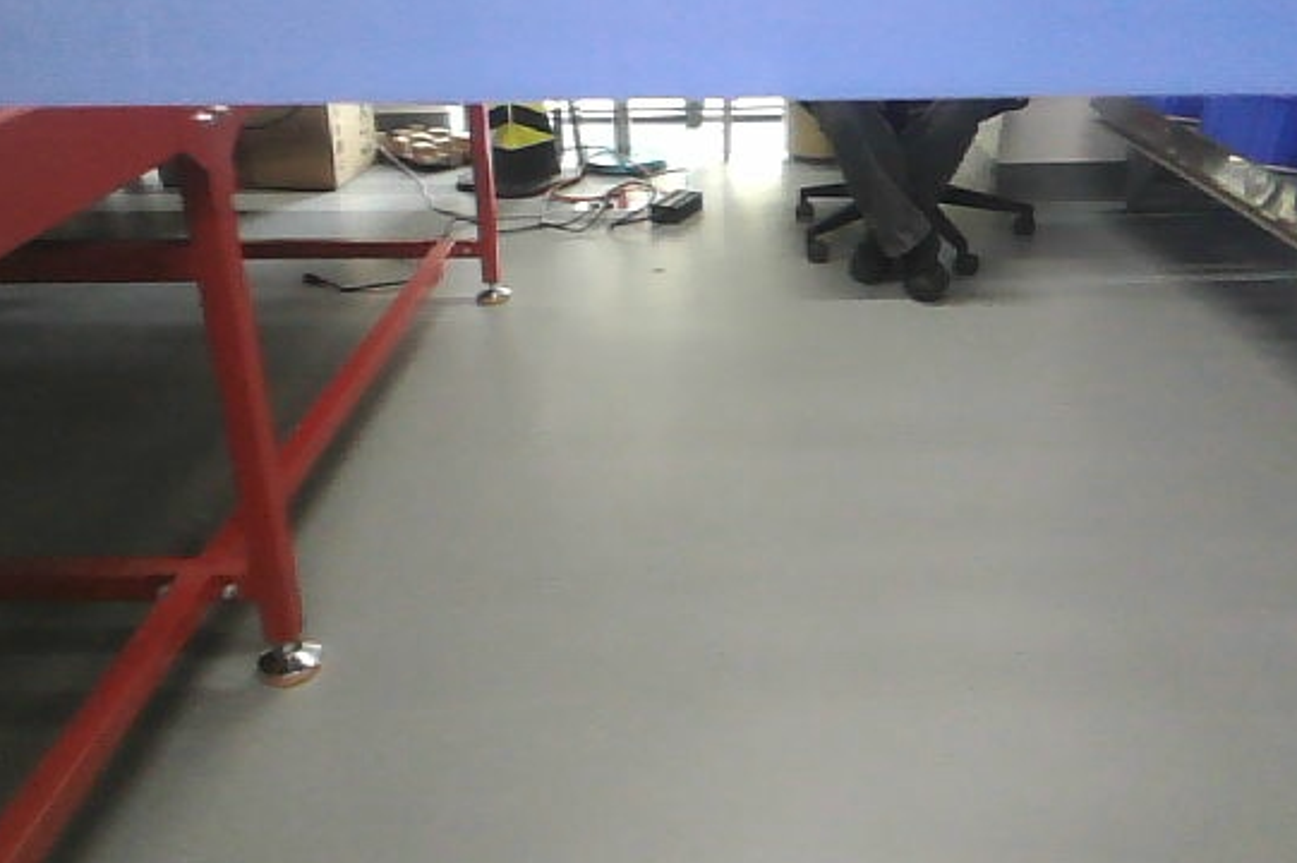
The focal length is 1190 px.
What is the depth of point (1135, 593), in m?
1.656
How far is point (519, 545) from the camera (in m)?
1.794
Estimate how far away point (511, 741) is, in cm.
141.0
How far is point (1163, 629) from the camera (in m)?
1.555
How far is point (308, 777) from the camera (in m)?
1.360
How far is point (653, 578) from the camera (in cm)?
173.3
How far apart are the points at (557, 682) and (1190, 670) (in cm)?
79.4
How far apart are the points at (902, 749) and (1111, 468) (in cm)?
83.0
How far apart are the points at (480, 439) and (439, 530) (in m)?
0.288
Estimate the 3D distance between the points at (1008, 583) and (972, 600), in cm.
6.3
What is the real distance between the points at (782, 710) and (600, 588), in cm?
37.9
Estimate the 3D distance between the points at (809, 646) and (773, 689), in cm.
9.6
